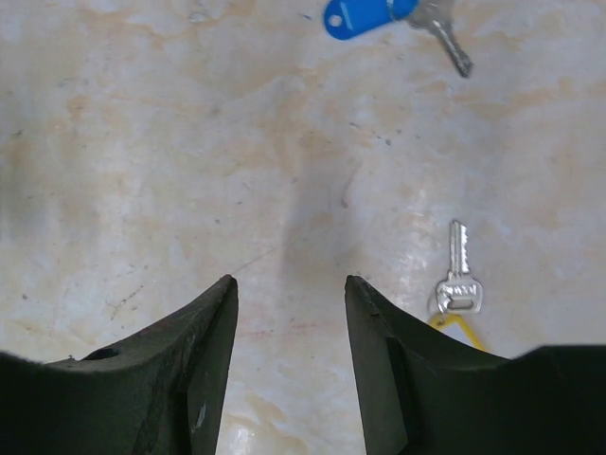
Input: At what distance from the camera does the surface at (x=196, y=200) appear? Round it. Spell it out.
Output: twenty-one centimetres
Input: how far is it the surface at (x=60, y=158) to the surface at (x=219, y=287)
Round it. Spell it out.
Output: sixteen centimetres
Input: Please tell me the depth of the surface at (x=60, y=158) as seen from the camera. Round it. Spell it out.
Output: twenty-two centimetres
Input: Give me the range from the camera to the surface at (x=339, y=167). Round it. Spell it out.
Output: twenty centimetres
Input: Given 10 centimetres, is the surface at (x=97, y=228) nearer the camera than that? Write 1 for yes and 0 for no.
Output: 0
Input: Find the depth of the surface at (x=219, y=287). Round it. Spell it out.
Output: twelve centimetres
